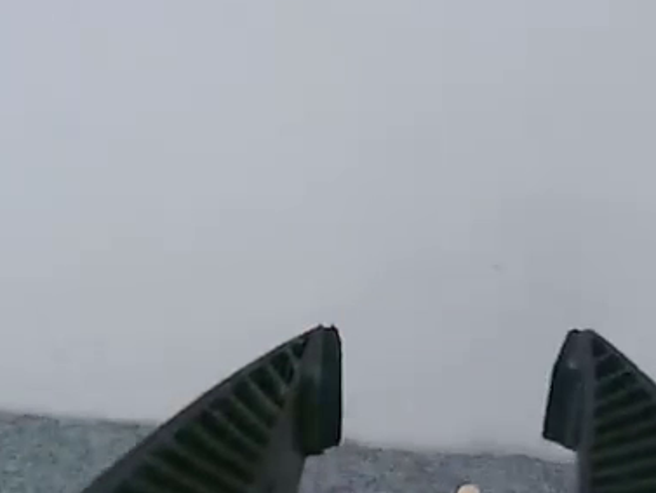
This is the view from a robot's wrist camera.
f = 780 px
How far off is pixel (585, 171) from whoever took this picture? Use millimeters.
384

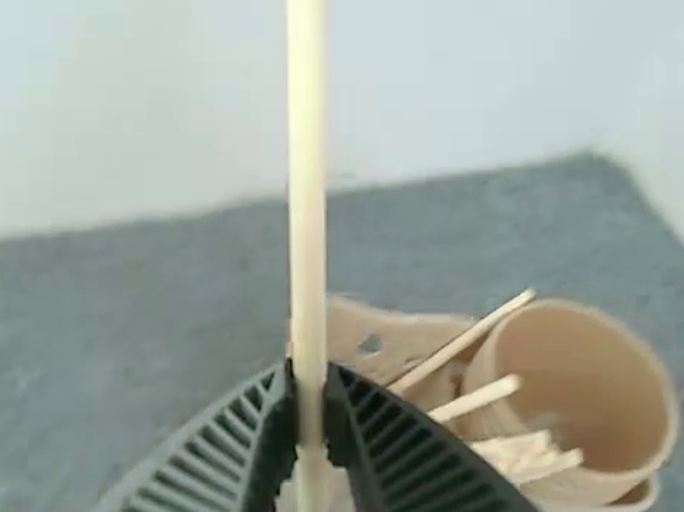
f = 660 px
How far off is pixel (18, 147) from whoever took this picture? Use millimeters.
390

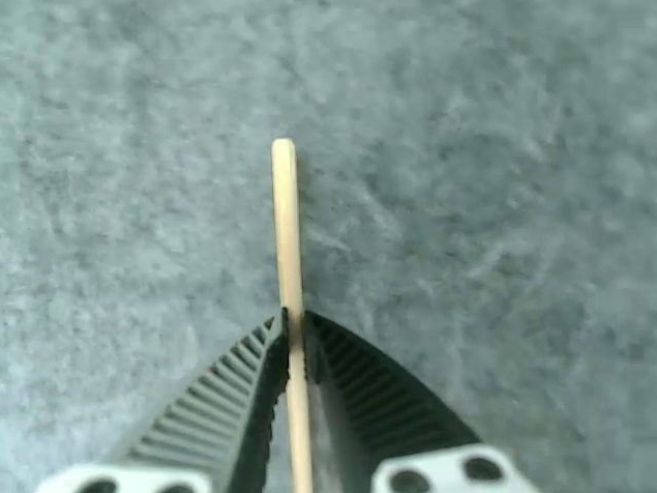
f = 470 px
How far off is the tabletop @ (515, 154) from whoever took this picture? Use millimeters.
118

